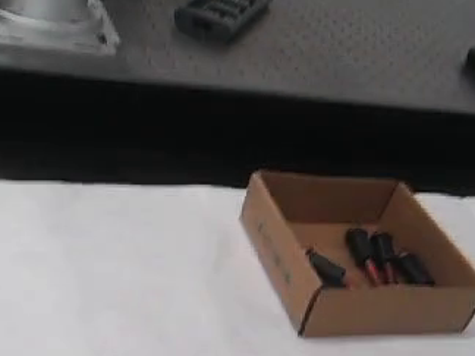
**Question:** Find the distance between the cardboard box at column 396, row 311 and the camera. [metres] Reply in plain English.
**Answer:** The cardboard box at column 396, row 311 is at a depth of 0.538 m.

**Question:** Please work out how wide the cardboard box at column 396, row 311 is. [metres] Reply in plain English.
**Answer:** The true width of the cardboard box at column 396, row 311 is 0.170 m.

